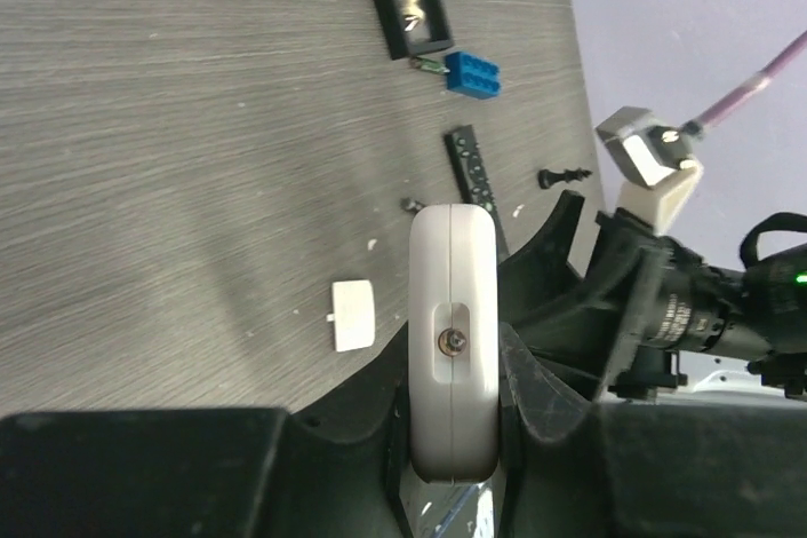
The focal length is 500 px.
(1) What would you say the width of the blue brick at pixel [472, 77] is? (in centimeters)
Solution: The blue brick at pixel [472, 77]: about 3.7 centimeters.
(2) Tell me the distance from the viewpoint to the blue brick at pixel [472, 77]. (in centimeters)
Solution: The camera is 45.7 centimeters from the blue brick at pixel [472, 77].
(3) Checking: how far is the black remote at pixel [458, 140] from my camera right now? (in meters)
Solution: Depth: 0.453 meters.
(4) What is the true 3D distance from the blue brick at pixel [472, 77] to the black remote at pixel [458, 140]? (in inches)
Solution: Roughly 2.4 inches.
